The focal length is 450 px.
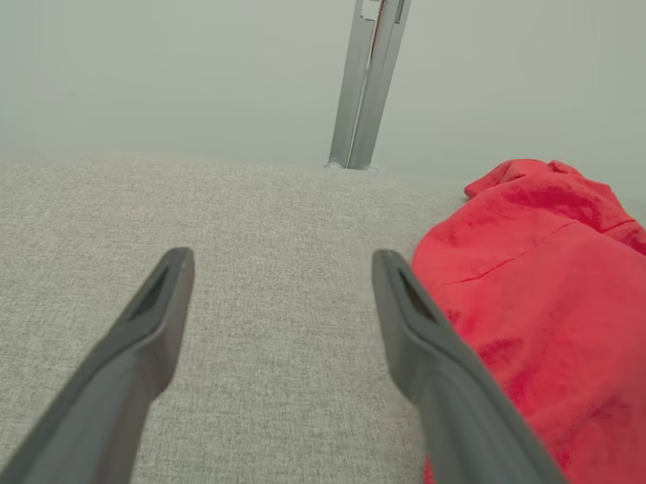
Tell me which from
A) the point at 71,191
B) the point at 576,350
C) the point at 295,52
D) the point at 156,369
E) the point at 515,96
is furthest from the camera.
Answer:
the point at 515,96

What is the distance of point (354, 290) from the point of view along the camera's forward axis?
276mm

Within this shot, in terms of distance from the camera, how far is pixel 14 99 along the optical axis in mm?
651

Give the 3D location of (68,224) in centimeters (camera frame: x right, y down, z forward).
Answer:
(-17.6, -1.3, 28.9)

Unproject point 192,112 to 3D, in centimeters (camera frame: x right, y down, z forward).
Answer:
(-20.9, -20.8, 69.2)

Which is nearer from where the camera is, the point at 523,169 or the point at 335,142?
the point at 523,169

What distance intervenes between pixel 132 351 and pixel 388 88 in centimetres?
69.4

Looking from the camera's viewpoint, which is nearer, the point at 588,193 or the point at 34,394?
the point at 34,394

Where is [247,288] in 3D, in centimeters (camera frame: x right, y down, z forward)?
(-4.5, 2.7, 26.2)

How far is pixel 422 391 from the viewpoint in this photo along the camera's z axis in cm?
8.1

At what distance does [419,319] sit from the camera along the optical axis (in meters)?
0.086

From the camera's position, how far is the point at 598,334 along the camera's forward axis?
21.2 cm

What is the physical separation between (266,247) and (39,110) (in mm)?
597

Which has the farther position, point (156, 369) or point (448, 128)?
point (448, 128)

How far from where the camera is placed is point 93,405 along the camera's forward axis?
0.063 m

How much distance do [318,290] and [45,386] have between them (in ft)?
0.500

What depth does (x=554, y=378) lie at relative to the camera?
19.6 cm

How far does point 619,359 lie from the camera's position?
0.659ft

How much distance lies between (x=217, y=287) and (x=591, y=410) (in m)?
0.186

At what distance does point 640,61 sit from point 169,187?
2.421 feet

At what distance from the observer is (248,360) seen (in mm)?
220

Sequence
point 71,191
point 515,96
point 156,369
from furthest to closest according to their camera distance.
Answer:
point 515,96 → point 71,191 → point 156,369

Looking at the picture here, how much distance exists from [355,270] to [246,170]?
170 millimetres
